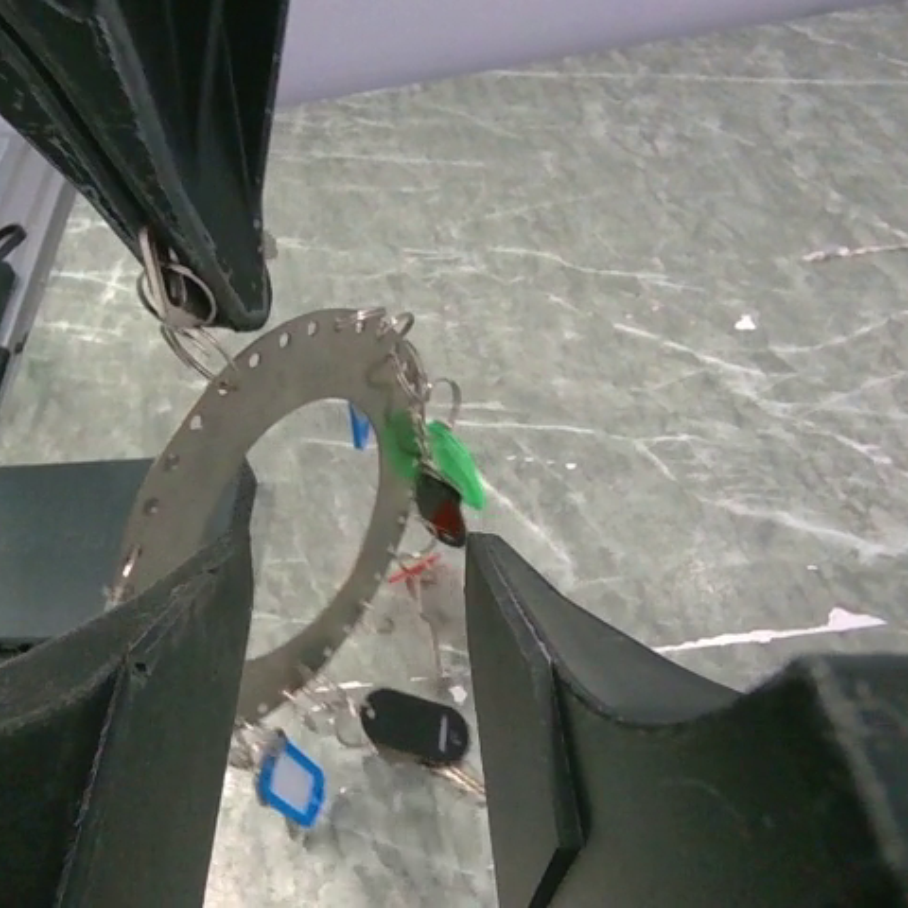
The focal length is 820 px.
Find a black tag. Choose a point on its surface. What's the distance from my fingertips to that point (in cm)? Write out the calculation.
Where the fingertips would meet: pixel (359, 553), depth ~ 14.9 cm
Black tag: pixel (419, 729), depth ~ 32.3 cm
Ahead = object depth - fingertip depth = 32.3 - 14.9 = 17.4 cm
Right of the fingertips ~ 1.7 cm
Down from the fingertips ~ 9.1 cm
Total distance = sqrt(ahead**2 + right**2 + down**2) = sqrt(17.4**2 + 1.7**2 + 9.1**2) = 19.7 cm
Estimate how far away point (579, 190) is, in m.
0.544
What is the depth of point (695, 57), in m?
0.627
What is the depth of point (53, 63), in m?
0.139
